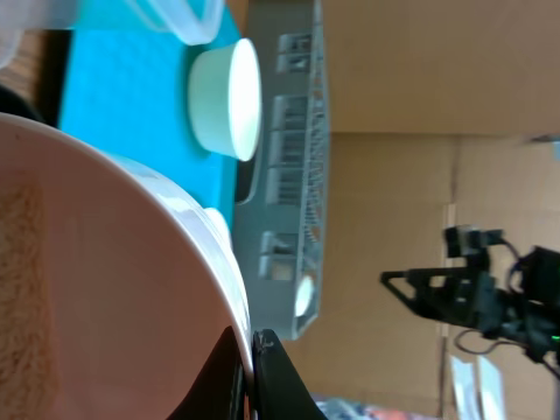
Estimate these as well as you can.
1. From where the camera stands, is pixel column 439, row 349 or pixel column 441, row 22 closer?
pixel column 441, row 22
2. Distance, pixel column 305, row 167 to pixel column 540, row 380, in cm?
101.6
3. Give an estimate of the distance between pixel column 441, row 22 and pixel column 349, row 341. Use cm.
86.7
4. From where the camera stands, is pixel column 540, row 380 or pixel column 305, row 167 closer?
pixel column 305, row 167
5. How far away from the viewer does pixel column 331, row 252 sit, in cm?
118.0
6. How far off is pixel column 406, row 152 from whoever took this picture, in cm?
118.7
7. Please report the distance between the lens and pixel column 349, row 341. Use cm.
114.7
